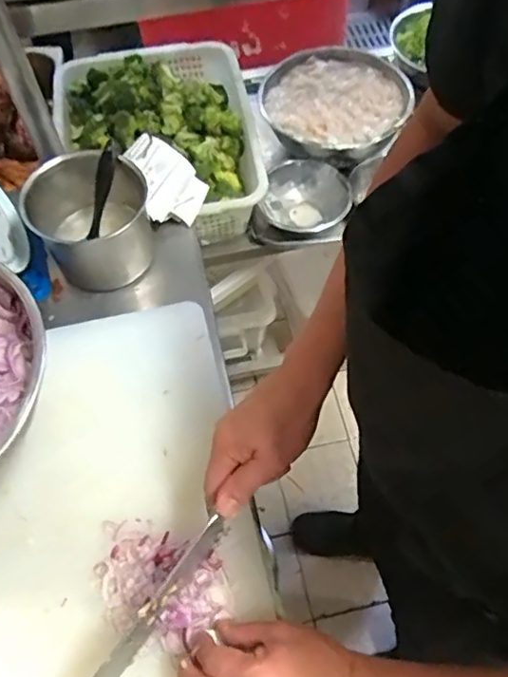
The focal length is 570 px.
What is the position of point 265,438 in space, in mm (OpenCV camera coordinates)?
(10, 80, 437)

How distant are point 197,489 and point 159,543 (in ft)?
0.21

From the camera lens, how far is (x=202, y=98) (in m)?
1.10

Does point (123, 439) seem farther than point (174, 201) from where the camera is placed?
No

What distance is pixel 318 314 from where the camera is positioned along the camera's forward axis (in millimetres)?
454

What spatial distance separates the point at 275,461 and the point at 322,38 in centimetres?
177.2

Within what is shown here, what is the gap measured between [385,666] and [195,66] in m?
1.11

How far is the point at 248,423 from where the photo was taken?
1.482 feet

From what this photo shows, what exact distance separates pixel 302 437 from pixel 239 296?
86.0cm

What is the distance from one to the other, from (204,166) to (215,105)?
116 millimetres

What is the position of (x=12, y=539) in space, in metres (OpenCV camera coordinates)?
(-0.227, 0.193, 0.532)

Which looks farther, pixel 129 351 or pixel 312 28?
pixel 312 28

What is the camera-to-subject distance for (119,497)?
54.5 centimetres

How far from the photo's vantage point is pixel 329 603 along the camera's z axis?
123.0cm

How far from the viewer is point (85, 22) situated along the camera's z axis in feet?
2.28

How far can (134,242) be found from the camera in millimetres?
652

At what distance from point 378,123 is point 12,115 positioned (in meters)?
0.65

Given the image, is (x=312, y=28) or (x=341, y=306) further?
(x=312, y=28)

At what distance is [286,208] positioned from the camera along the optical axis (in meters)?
1.07

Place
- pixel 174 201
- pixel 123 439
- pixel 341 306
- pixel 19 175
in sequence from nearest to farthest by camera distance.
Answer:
pixel 341 306 → pixel 123 439 → pixel 174 201 → pixel 19 175

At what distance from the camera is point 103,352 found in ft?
2.08

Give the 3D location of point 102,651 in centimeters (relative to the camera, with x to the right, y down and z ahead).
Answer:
(-13.0, 27.0, 47.1)

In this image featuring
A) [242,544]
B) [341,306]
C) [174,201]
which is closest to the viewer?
[341,306]
